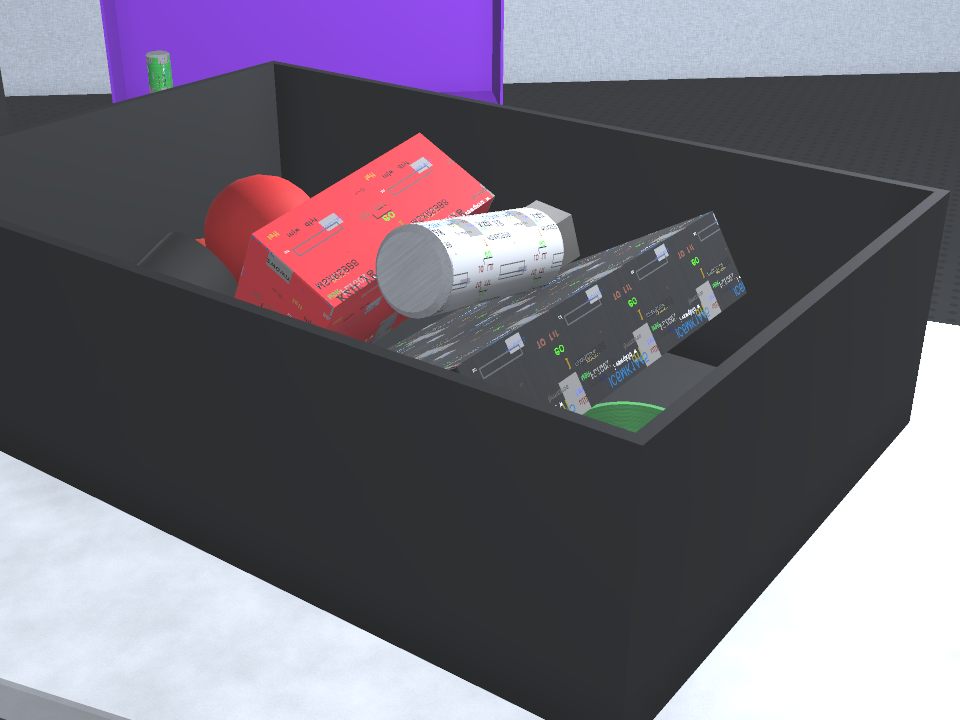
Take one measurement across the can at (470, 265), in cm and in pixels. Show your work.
Real size ≈ 5.1 cm
Edge pixels: (459, 217), (480, 303)
Apparent size = sqrt((480 - 459)^2 + (303 - 217)^2) = 89 px
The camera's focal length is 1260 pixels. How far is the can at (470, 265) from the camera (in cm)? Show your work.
Distance from the camera = focal length * real size / apparent size = 1260 * 5.1 / 89 = 72.2 cm
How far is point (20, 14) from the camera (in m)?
4.026
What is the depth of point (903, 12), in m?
4.350
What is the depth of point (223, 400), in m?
0.680
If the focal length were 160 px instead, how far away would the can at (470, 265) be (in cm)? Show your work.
Distance from the camera = focal length * real size / apparent size = 160 * 5.1 / 89 = 9.2 cm
